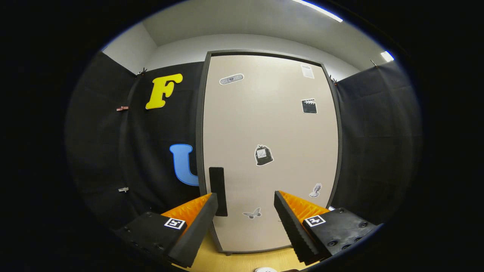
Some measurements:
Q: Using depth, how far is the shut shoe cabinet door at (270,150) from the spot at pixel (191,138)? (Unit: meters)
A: About 0.536 meters.
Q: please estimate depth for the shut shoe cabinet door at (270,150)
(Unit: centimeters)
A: Depth: 24.5 centimeters.
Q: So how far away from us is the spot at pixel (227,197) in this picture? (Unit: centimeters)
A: Depth: 24.1 centimeters.
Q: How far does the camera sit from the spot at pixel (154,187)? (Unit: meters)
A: Estimated at 0.592 meters.
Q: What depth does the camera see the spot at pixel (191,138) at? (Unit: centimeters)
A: The spot at pixel (191,138) sits about 65.1 centimeters away.
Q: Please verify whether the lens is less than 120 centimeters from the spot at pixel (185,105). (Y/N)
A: Y.
